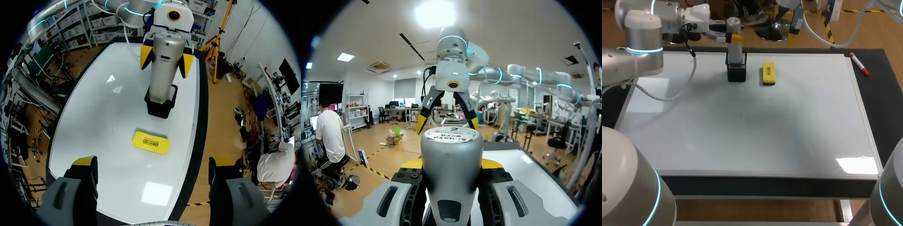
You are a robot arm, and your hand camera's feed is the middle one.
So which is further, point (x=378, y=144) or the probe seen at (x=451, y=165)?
point (x=378, y=144)

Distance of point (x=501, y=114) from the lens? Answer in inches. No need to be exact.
roughly 152 in

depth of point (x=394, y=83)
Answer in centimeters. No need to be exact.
roughly 508 cm

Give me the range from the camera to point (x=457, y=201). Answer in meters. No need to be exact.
roughly 0.06 m

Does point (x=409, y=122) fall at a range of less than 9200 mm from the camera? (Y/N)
Y

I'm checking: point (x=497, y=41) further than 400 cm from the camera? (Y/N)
N

